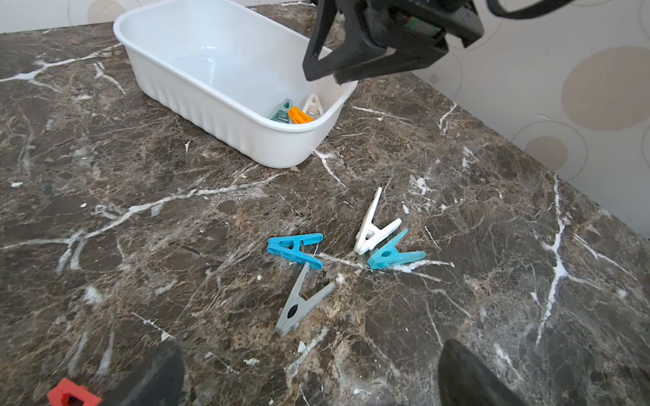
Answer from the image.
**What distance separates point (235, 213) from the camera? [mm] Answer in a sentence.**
Point (235, 213) has a depth from the camera of 264 mm.

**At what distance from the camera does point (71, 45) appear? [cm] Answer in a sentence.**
Looking through the camera, point (71, 45) is about 34.0 cm away.

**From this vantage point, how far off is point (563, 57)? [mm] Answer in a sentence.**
Looking through the camera, point (563, 57) is about 437 mm away.

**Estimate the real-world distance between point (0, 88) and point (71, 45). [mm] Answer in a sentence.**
The vector from point (0, 88) to point (71, 45) has a length of 99 mm.

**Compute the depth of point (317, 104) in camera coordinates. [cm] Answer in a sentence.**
The z-distance from the camera to point (317, 104) is 36.5 cm.

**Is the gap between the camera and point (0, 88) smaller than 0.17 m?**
No.

